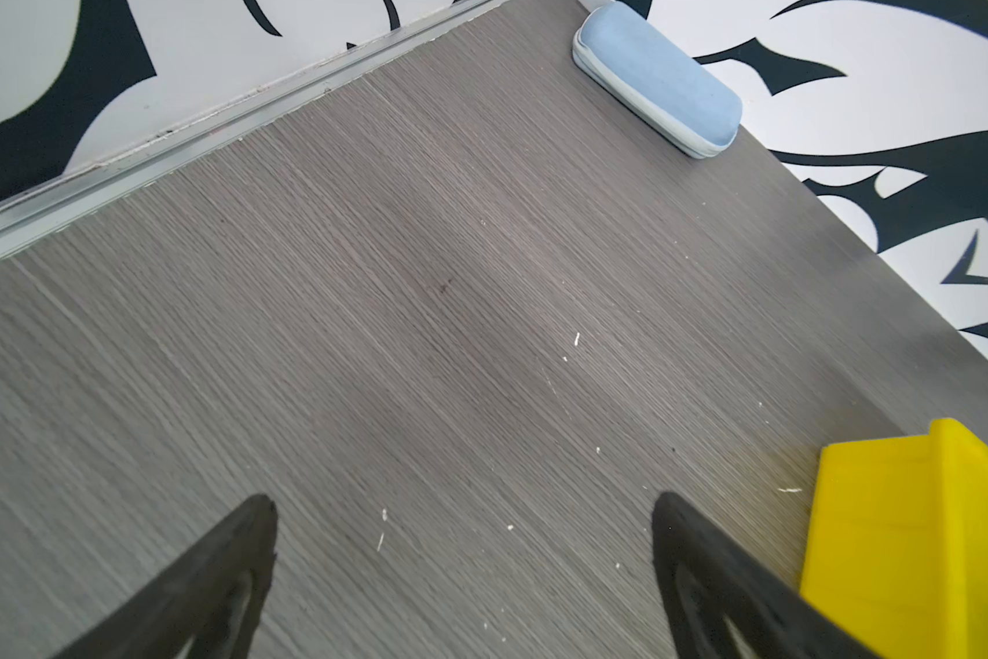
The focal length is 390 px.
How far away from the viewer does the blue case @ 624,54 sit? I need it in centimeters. 35.8 centimeters
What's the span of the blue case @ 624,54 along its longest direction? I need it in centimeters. 17.3 centimeters
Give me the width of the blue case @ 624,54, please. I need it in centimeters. 7.6 centimeters
